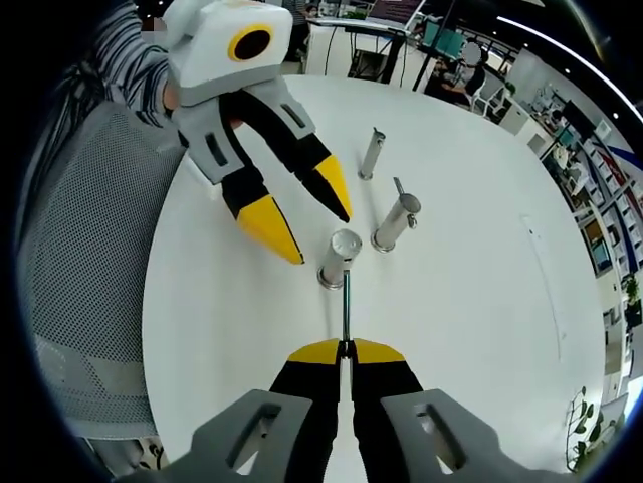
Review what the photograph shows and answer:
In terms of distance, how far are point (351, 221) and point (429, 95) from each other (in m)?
2.268

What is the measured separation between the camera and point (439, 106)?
45.1cm

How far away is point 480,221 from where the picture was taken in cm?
25.6

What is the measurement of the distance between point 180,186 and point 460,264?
0.350 m

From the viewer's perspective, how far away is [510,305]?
0.202 meters

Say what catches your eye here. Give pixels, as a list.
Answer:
- cotter pin (346,307)

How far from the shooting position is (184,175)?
214mm

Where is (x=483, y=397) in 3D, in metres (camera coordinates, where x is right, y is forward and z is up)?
(0.165, 0.145, -0.167)

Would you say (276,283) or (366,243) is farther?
(366,243)

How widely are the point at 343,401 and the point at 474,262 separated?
213 millimetres

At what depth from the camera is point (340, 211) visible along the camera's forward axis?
154 mm

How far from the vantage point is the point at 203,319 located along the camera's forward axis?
0.493 feet

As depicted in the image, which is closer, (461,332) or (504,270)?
(461,332)

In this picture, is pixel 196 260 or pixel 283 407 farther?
pixel 196 260

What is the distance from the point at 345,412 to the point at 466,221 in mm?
265

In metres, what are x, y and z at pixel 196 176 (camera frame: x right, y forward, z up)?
(-0.173, 0.216, 0.087)

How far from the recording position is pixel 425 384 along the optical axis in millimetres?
151

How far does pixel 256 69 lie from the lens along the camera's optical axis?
9.7 cm
